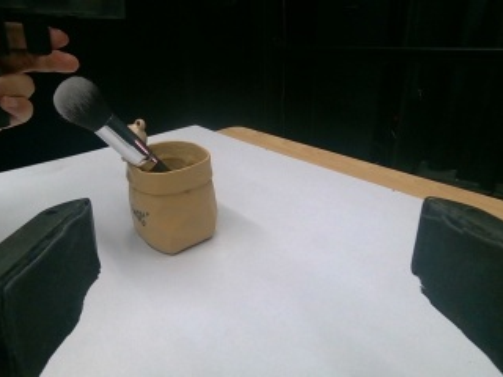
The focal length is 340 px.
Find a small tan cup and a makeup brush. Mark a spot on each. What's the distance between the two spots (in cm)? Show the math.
Small tan cup: pixel (170, 197), depth ≈ 27.0 cm
Makeup brush: pixel (80, 104), depth ≈ 23.5 cm
Offset across the image ≈ 8.6 cm
Depth offset = 27.0 - 23.5 = 3.5 cm
Distance = √(offset across the image² + depth offset²) = √(8.6² + 3.5²) = 9.3 cm
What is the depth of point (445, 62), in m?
0.939
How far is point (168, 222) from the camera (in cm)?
27.9
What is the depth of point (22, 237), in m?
0.072
